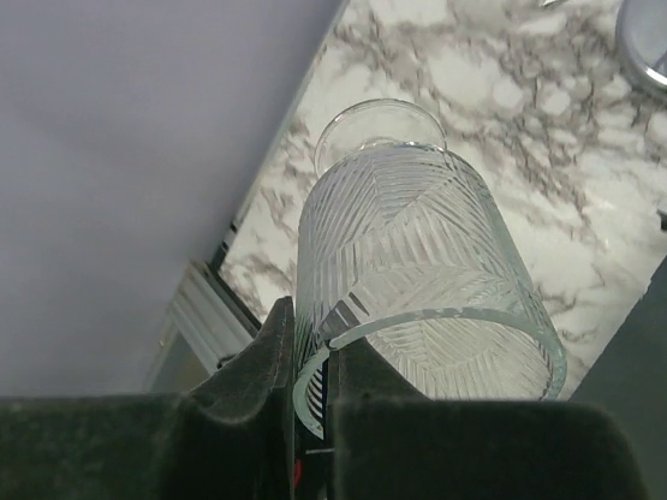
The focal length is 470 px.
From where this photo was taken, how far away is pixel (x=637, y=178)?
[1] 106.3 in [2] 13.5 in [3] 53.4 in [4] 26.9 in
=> [2]
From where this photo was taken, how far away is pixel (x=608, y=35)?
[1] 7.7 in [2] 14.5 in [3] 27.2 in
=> [2]
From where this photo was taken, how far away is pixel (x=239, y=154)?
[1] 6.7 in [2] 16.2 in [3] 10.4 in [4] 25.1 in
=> [4]
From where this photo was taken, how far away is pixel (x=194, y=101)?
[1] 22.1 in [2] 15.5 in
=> [1]
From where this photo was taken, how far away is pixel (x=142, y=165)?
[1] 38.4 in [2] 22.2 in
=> [2]
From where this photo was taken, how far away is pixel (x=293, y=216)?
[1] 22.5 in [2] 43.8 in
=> [1]
